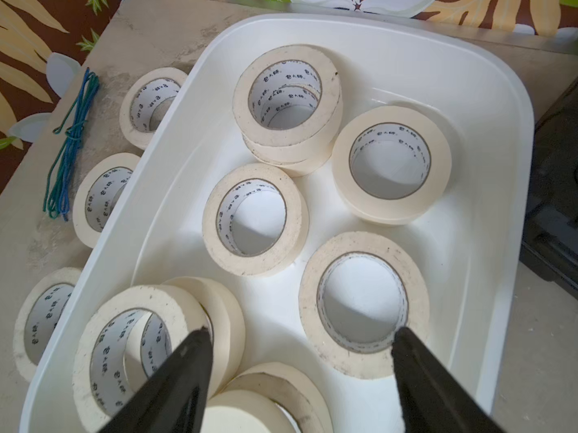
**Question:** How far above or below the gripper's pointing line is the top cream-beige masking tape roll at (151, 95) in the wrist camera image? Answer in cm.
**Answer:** 2.1 cm up

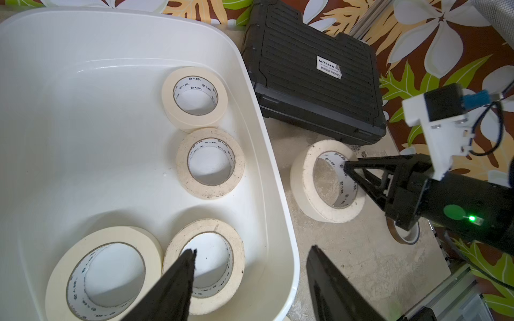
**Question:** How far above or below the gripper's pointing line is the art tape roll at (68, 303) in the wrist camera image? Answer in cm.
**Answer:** 14.4 cm down

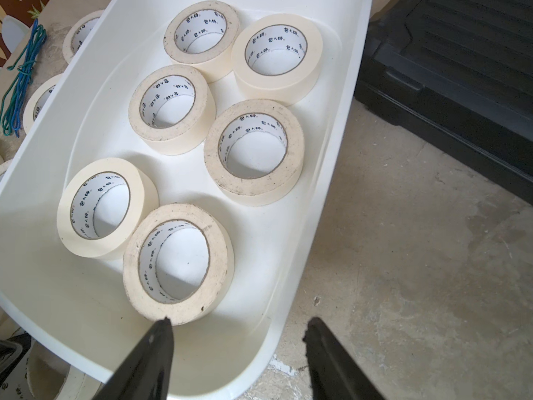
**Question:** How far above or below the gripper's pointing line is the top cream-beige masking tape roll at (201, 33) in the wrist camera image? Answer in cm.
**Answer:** 12.4 cm up

